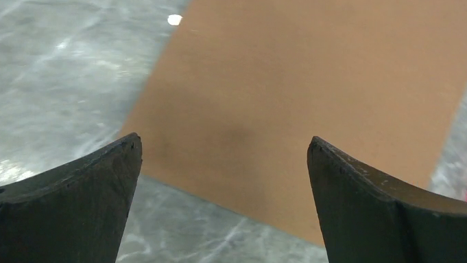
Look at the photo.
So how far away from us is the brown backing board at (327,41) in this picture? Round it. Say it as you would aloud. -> Twenty-seven centimetres
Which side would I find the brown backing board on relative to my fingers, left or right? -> Right
